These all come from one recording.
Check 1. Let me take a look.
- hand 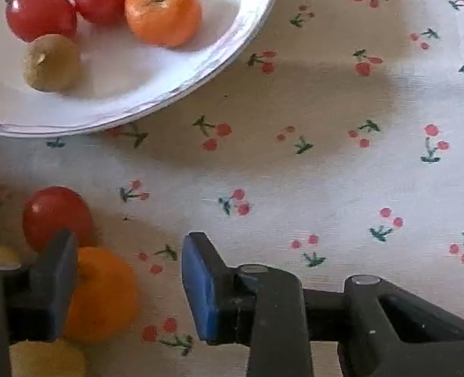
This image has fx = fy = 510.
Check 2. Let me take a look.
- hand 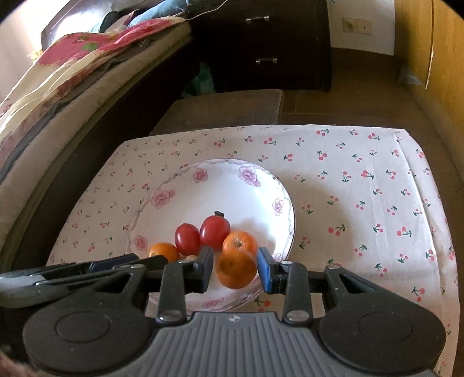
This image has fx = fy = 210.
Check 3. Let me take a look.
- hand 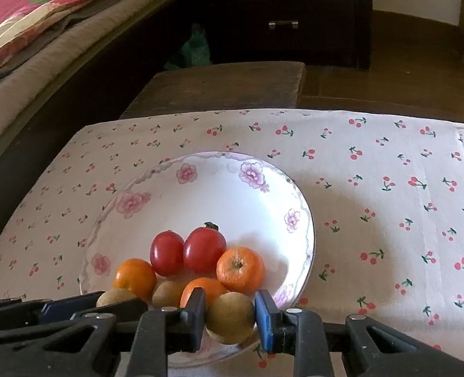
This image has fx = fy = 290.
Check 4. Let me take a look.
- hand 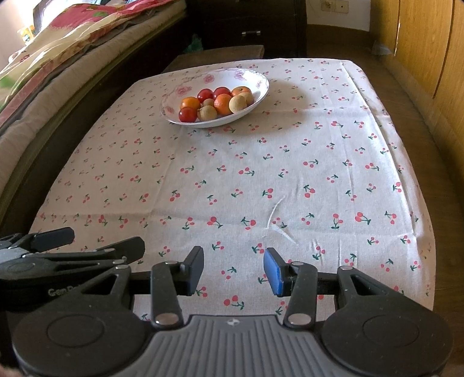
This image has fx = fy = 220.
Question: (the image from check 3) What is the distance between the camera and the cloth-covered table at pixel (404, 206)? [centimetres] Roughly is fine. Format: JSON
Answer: {"result_cm": 22}

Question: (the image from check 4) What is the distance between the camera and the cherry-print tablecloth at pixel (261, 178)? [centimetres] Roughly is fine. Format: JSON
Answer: {"result_cm": 27}

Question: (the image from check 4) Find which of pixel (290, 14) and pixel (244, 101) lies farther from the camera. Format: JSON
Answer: {"result": "pixel (290, 14)"}

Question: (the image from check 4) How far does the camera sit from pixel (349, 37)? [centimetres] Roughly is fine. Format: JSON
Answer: {"result_cm": 107}

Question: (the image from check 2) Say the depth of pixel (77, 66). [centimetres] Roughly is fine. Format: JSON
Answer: {"result_cm": 35}

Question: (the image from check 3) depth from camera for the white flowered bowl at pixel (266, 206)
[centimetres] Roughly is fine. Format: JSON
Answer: {"result_cm": 24}

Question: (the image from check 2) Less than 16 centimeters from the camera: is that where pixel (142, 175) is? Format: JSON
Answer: {"result": false}

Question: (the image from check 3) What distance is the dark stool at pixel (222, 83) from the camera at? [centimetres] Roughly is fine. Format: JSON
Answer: {"result_cm": 44}

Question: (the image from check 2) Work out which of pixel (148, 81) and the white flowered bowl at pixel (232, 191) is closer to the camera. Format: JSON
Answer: {"result": "white flowered bowl at pixel (232, 191)"}

